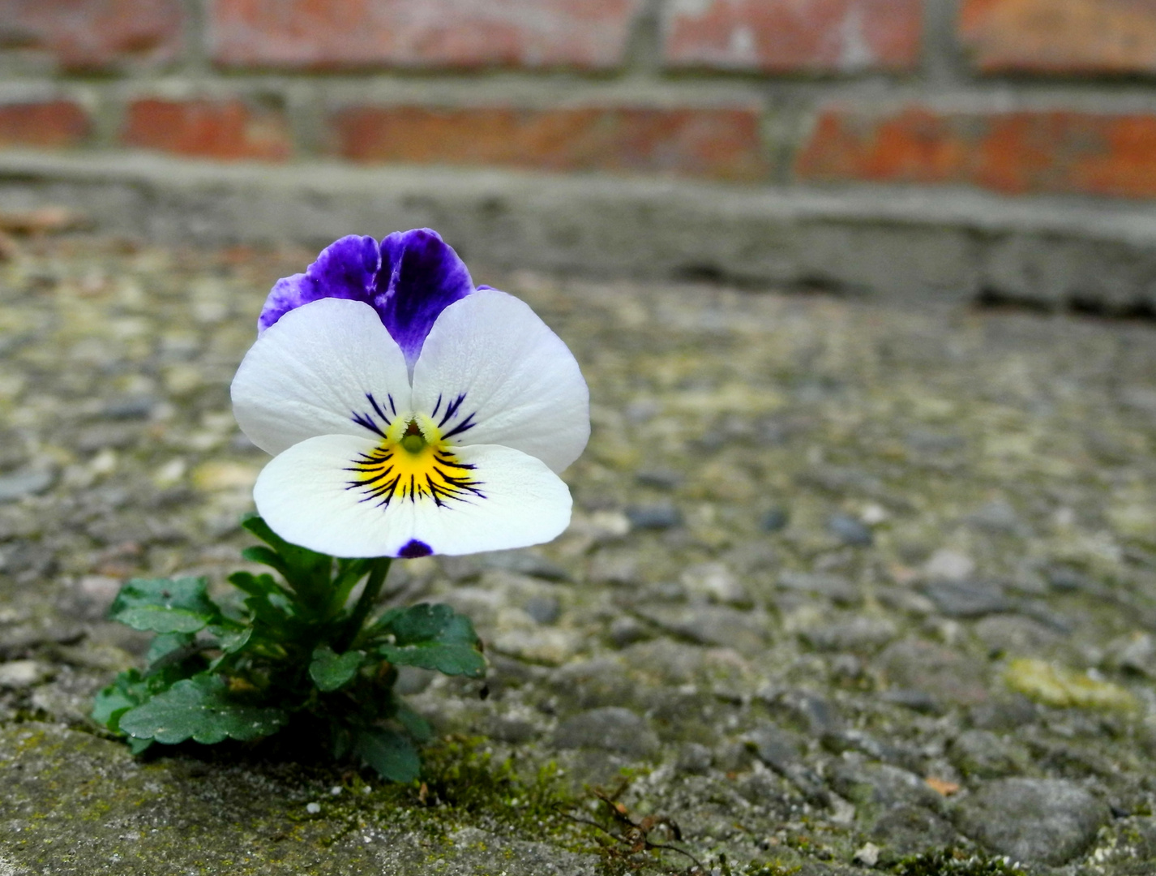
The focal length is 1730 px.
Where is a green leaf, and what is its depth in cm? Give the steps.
Pixel: (199, 714)
Edge pixels: (121, 715), (287, 716)
Size in the image = sqrt((287 - 121)**2 + (716 - 715)**2) = 166 px
Actual size ~ 1.7 cm
Depth = focal length * actual size / size in the image = 1730 * 1.7 / 166 = 17.7 cm
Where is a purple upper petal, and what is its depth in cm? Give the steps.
Pixel: (382, 284)
Edge pixels: (273, 288), (469, 279)
Size in the image = sqrt((469 - 273)**2 + (288 - 279)**2) = 196 px
Actual size ~ 2.0 cm
Depth = focal length * actual size / size in the image = 1730 * 2.0 / 196 = 17.7 cm
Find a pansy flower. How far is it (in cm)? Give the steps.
Pixel: (409, 405)
Edge pixels: (260, 332), (569, 492)
Size in the image = sqrt((569 - 260)**2 + (492 - 332)**2) = 348 px
Actual size ~ 3.4 cm
Depth = focal length * actual size / size in the image = 1730 * 3.4 / 348 = 16.9 cm
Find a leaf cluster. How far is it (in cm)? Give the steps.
Pixel: (284, 658)
Edge pixels: (100, 692), (485, 661)
Size in the image = sqrt((485 - 100)**2 + (692 - 661)**2) = 386 px
Actual size ~ 4.1 cm
Depth = focal length * actual size / size in the image = 1730 * 4.1 / 386 = 18.4 cm
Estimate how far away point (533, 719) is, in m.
0.204
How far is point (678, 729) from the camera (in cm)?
20.6
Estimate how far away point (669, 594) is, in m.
0.245
